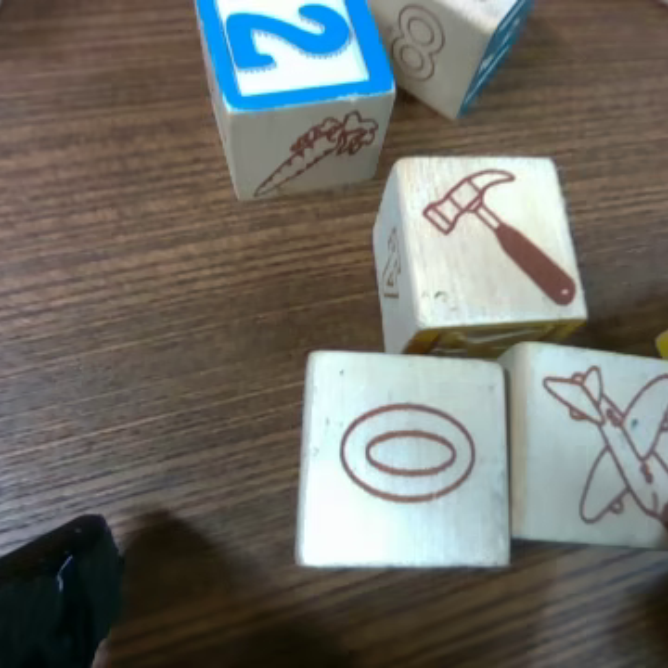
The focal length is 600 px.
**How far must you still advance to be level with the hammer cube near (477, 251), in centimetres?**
Around 2.7 centimetres.

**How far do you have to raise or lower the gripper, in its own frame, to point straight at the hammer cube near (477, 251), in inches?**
Up by 1.6 inches.

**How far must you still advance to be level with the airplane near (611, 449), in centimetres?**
Around 0.8 centimetres.

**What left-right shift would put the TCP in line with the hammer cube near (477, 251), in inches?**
Right by 0.5 inches.

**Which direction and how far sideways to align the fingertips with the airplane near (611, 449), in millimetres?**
Right by 34 millimetres.

